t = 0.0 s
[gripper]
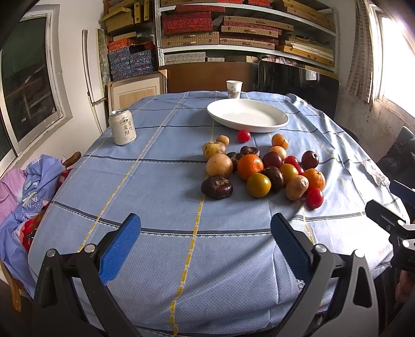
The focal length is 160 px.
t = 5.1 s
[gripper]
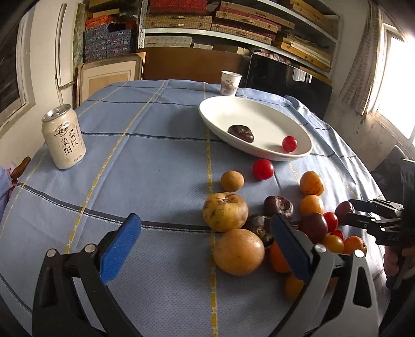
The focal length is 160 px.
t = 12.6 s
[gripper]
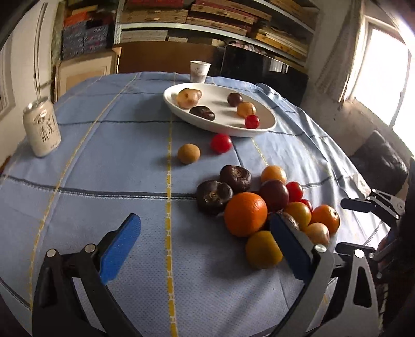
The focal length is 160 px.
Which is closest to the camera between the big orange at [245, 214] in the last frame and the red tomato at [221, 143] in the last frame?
the big orange

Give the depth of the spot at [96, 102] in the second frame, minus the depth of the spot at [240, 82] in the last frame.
-28.5 cm

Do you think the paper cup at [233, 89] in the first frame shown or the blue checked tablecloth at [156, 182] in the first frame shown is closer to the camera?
the blue checked tablecloth

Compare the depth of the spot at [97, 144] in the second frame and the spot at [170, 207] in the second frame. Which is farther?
the spot at [97, 144] in the second frame

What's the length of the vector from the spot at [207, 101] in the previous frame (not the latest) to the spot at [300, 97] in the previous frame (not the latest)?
135.4 cm

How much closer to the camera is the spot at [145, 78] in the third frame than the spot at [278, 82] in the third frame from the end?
71.3 cm

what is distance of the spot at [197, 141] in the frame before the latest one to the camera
27.7 cm

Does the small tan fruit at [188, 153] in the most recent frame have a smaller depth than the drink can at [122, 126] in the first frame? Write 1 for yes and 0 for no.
1

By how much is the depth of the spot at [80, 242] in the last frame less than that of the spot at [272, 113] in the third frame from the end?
38.9 cm

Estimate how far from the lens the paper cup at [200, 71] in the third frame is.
47.4 cm

